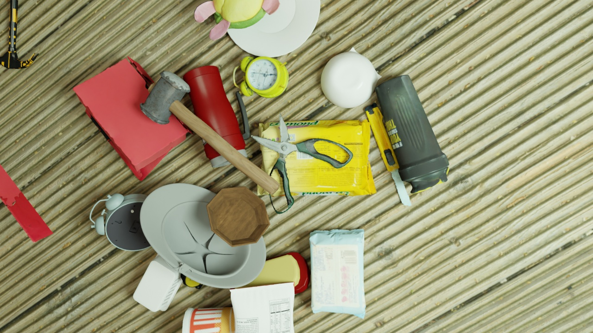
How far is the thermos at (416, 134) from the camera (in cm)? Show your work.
Edge pixels: (389, 79), (432, 186)
Physical size across the line of sight ≈ 22.5 cm
Size in the image = √((432 − 389)² + (186 − 79)²) = 115 px
Focal length ≈ 430 px
Distance = focal length × physical size / size in the image = 430 × 22.5 / 115 = 84.1 cm
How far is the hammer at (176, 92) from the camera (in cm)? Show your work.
Edge pixels: (141, 104), (278, 189)
Physical size across the line of sight ≈ 31.2 cm
Size in the image = √((278 − 141)² + (189 − 104)²) = 161 px
Distance = focal length × physical size / size in the image = 430 × 31.2 / 161 = 83.3 cm
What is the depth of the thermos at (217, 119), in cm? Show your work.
Edge pixels: (197, 67), (229, 164)
Physical size across the line of sight ≈ 21.3 cm
Size in the image = √((229 − 197)² + (164 − 67)²) = 102 px
Distance = focal length × physical size / size in the image = 430 × 21.3 / 102 = 89.8 cm
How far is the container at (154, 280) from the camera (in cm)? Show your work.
Edge pixels: (170, 265), (146, 308)
Physical size across the line of sight ≈ 11.0 cm
Size in the image = √((170 − 146)² + (308 − 265)²) = 49 px
Distance = focal length × physical size / size in the image = 430 × 11.0 / 49 = 96.5 cm
